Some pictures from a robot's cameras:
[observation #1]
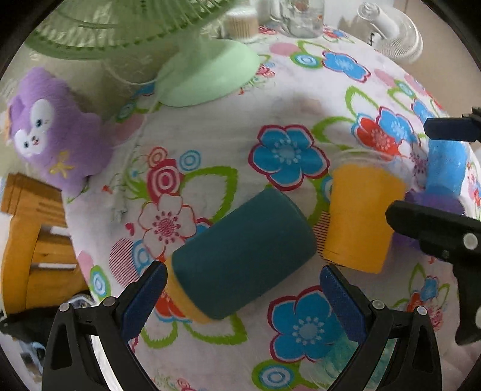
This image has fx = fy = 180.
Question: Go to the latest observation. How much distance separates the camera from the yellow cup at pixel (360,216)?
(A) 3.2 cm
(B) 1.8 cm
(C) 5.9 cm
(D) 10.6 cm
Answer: D

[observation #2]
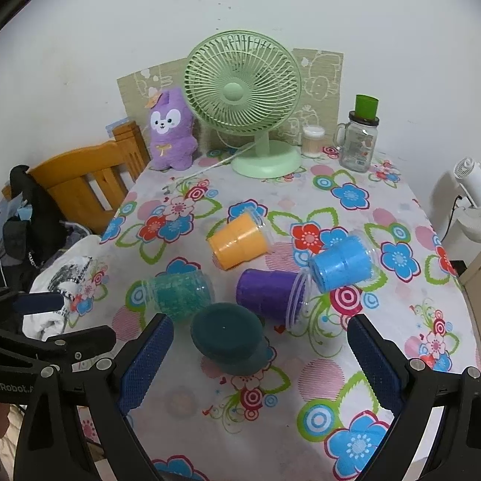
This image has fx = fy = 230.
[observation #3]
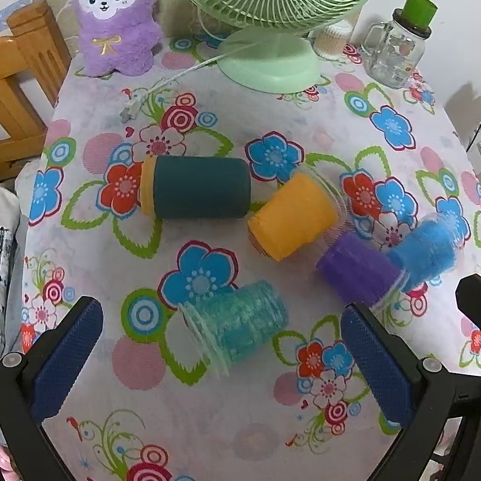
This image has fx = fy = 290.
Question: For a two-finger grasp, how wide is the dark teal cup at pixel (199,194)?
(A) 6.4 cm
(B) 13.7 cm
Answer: A

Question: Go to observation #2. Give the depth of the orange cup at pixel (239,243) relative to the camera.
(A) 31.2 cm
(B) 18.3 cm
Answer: A

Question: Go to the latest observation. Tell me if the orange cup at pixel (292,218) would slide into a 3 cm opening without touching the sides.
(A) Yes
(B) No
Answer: B

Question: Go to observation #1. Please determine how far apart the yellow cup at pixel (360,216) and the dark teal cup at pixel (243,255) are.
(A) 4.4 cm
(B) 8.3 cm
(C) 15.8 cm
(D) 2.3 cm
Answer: B

